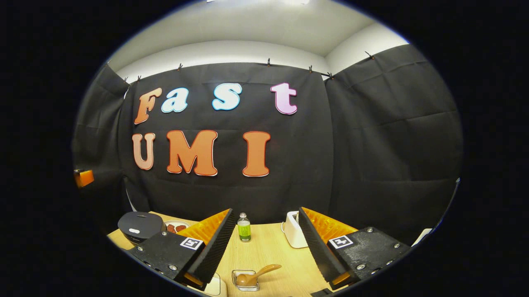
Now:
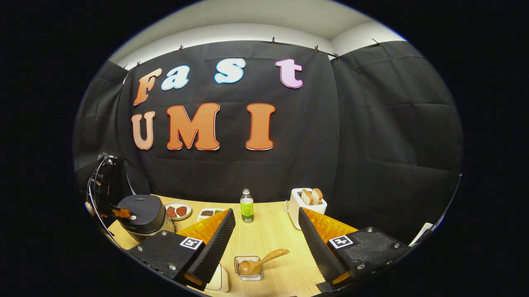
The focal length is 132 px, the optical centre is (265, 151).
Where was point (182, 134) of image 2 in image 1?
[182, 159]
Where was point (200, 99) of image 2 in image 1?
[198, 125]
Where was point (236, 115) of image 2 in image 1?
[233, 143]
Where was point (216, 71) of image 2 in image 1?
[214, 97]
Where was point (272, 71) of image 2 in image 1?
[267, 97]
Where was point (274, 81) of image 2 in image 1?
[269, 108]
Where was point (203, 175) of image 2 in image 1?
[202, 199]
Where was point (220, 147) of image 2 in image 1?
[218, 173]
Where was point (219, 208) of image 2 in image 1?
hidden
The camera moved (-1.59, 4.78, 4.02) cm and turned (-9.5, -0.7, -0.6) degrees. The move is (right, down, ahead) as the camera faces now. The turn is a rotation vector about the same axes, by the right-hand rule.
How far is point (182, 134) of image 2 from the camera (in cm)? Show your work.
Match in image 1: (182, 159)
Lens distortion: too large to triangulate
Depth by eye ≈ 70.3 cm
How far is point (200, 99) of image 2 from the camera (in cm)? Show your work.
Match in image 1: (198, 125)
Lens distortion: too large to triangulate
Depth by eye ≈ 68.2 cm
